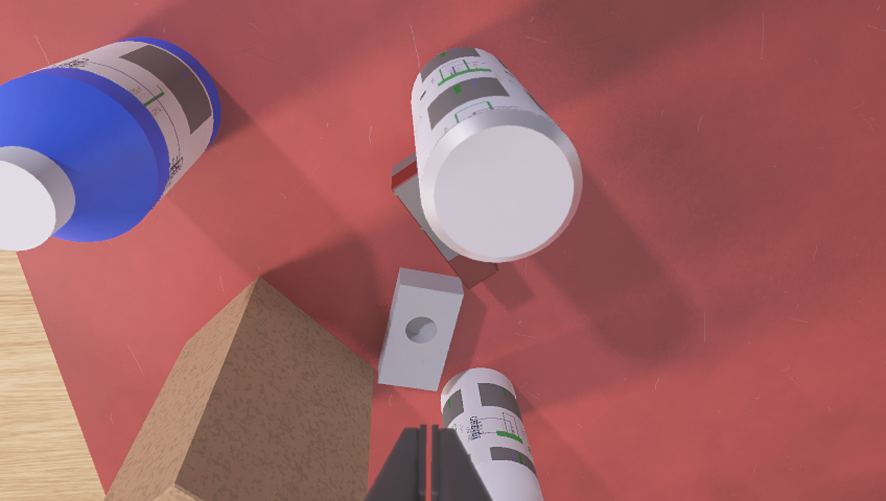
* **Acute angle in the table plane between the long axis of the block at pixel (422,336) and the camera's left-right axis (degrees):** 77
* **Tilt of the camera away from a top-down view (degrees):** 27
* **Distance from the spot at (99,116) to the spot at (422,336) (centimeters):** 20.9
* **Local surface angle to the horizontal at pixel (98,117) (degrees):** 55
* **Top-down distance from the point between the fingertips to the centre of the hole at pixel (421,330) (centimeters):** 11.4
